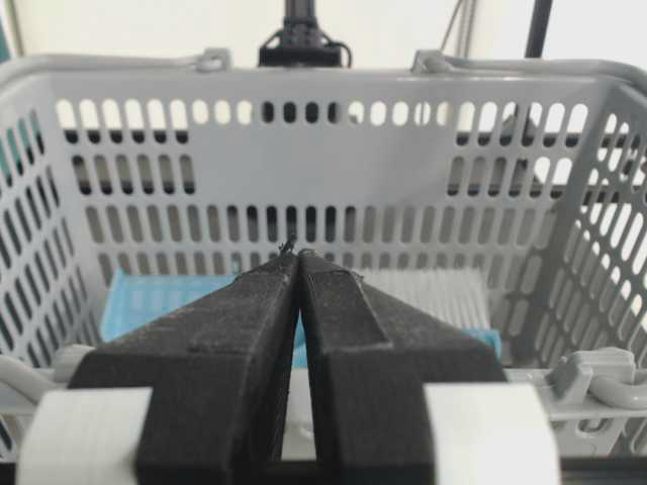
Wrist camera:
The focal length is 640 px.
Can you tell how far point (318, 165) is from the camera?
50.7 centimeters

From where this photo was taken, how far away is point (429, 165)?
50.8 centimeters

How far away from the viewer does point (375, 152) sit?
50.2 centimeters

